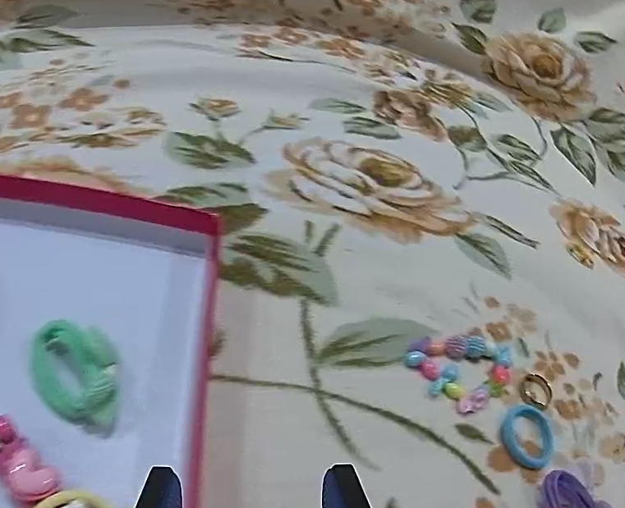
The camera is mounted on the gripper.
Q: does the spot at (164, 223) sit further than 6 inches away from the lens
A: Yep.
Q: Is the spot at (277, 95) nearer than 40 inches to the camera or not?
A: Yep.
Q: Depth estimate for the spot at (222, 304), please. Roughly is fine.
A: 10 inches.
